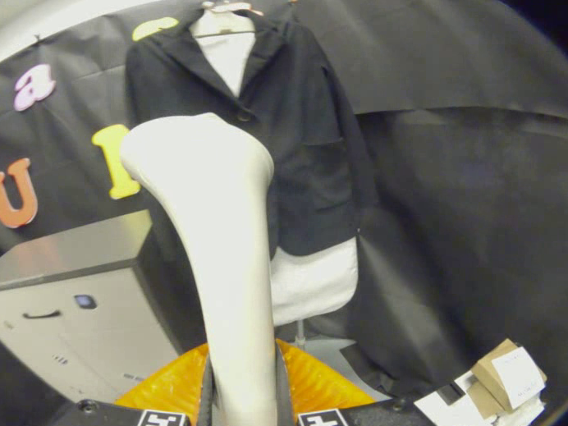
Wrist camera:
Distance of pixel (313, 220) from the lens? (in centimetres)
52.1 centimetres.

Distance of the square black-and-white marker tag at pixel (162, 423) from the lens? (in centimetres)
4.8 centimetres.

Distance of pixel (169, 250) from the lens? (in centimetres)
49.2 centimetres.

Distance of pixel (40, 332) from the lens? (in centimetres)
32.2 centimetres.

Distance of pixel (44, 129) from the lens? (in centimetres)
62.8 centimetres.

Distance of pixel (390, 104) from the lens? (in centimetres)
66.6 centimetres.

